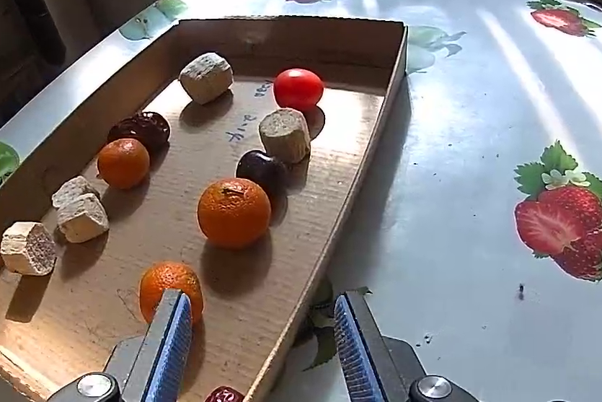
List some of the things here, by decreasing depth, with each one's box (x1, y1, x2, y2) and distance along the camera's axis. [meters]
red cherry tomato: [273, 68, 324, 112]; 0.275 m
dark purple grape: [236, 150, 288, 203]; 0.231 m
orange tangerine: [139, 261, 203, 325]; 0.182 m

